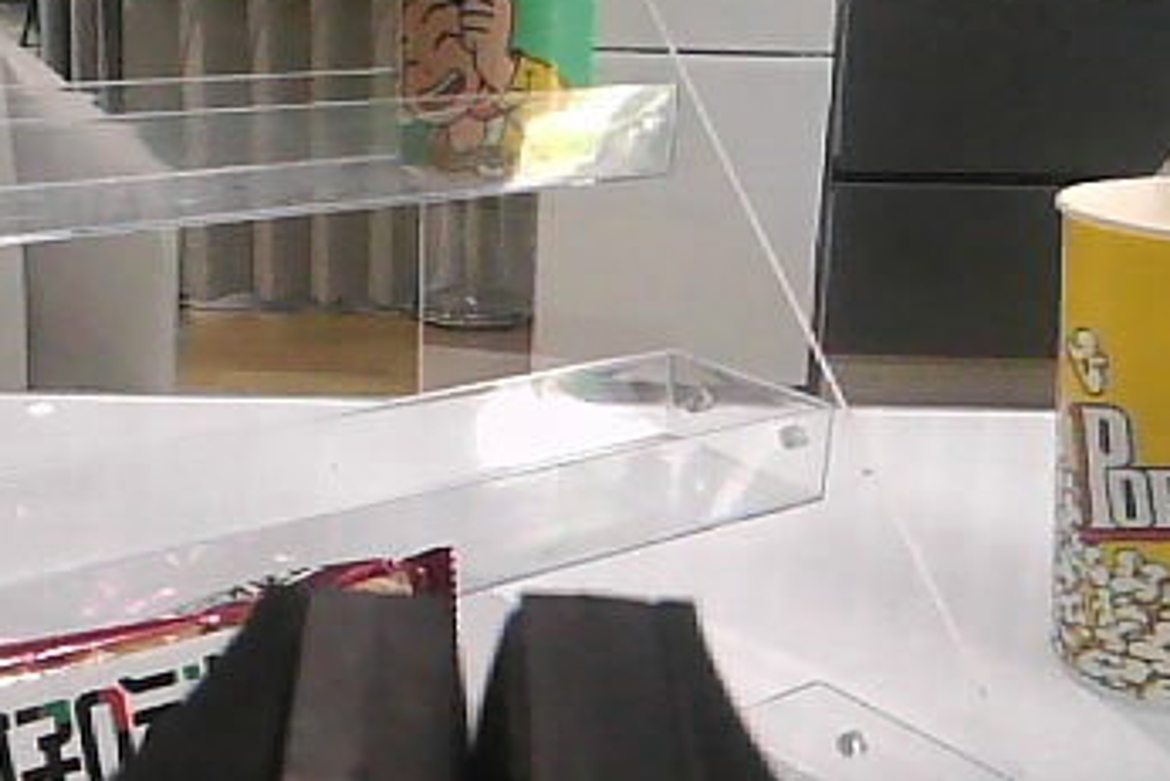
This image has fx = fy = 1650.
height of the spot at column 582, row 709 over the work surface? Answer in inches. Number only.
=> 9.2
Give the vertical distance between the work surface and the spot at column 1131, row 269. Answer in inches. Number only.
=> 6.4
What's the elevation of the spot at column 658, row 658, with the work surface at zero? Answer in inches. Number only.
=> 9.2
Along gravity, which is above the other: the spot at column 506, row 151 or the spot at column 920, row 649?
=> spot at column 506, row 151
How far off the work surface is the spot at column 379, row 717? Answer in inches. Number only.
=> 9.1
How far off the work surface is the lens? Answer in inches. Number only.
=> 10.9
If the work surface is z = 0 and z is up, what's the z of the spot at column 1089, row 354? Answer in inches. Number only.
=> 5.1
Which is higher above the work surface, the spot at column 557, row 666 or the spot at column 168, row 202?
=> spot at column 557, row 666
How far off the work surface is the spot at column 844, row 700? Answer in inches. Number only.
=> 0.0
